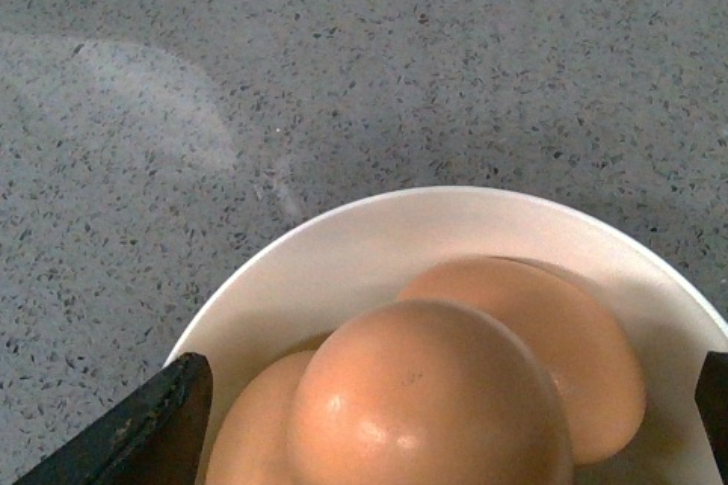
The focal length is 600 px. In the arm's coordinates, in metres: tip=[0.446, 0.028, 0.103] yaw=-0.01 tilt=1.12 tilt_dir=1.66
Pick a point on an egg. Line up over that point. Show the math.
Egg: pixel (431, 446)
Going straight down, the gripper lands at: (441, 370)
Gap right in the picture: about 0.001 m
Gap up in the picture: about -0.018 m
Picture right, in the arm's axes = (cos(yaw), sin(yaw)) = (cos(-0.01), sin(-0.01)) = (1.000, -0.010)
Picture up, in the arm's axes = (-sin(yaw), cos(yaw)) = (0.010, 1.000)
Move = gap right * picture right + gap up * picture up = 0.001 * (1.000, -0.010) + (-0.018) * (0.010, 1.000) = (0.001, -0.018) m
Target = tip + move = (0.446, 0.028) + (0.001, -0.018) = (0.447, 0.010) m
Length of the move = sqrt(0.001^2 + (-0.018)^2) = 0.018 m
Lined up before the move (within 0.02 m)? 0.018 < 0.02, so yes
